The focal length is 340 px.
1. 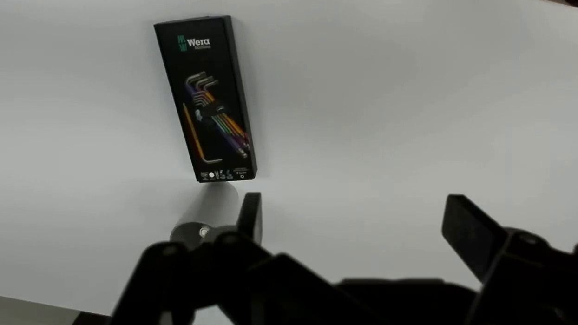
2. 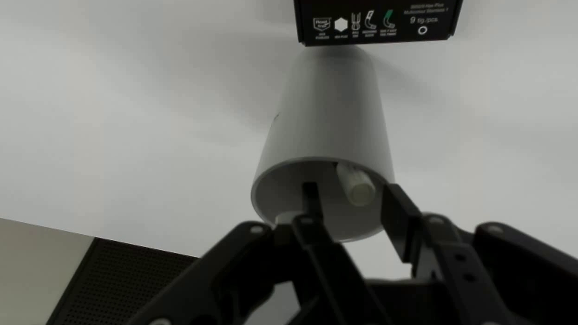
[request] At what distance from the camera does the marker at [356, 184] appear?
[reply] 16.3 cm.
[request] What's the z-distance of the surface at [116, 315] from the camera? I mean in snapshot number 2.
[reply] 75.3 cm.
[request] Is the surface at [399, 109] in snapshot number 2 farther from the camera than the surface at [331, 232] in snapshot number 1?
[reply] No.
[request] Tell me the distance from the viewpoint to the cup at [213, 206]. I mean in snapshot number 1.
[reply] 51.8 cm.
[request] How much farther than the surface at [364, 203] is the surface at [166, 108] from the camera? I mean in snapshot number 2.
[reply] 15.7 cm.
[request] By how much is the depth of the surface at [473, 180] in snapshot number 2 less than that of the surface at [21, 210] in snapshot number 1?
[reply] 30.0 cm.
